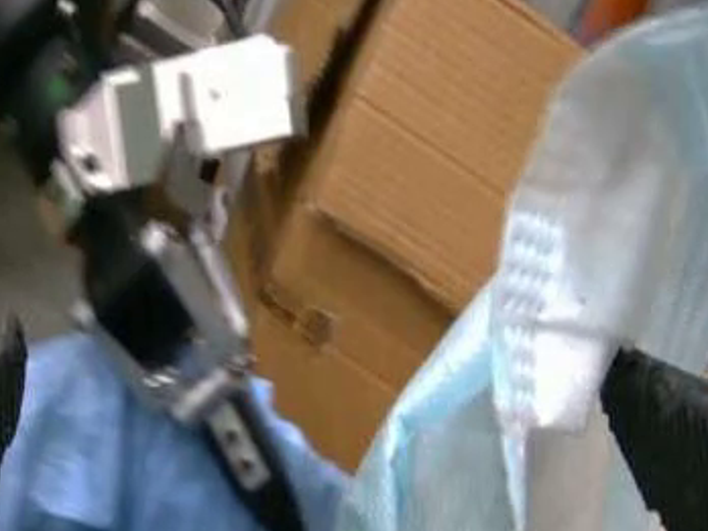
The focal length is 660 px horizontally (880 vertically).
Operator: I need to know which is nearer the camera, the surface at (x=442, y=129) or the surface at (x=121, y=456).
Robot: The surface at (x=121, y=456).
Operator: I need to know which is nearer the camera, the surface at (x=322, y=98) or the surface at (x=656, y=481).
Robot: The surface at (x=656, y=481).
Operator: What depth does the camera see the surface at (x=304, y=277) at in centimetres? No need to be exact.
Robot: 59 cm.
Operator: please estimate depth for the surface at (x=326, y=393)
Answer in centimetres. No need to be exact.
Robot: 61 cm.
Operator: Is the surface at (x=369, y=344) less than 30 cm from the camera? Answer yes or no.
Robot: No.
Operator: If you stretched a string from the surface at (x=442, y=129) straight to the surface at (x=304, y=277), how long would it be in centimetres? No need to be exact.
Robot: 15 cm.
